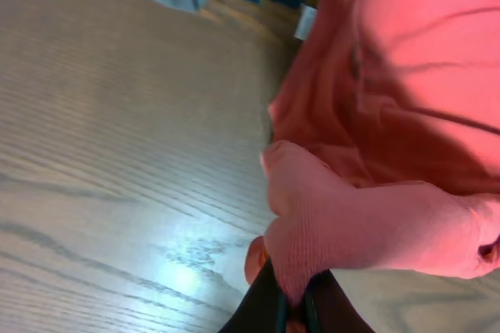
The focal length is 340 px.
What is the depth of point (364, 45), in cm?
31.4
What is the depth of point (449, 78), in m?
0.33
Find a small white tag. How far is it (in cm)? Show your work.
Pixel: (309, 10)
Endpoints: (301, 39), (309, 8)
Size in the image = sqrt((309 - 301)^2 + (39 - 8)^2) = 32 px
True size: about 3.0 cm
Depth = focal length * true size / size in the image = 340 * 3.0 / 32 = 31.9 cm
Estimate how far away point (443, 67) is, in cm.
32.7
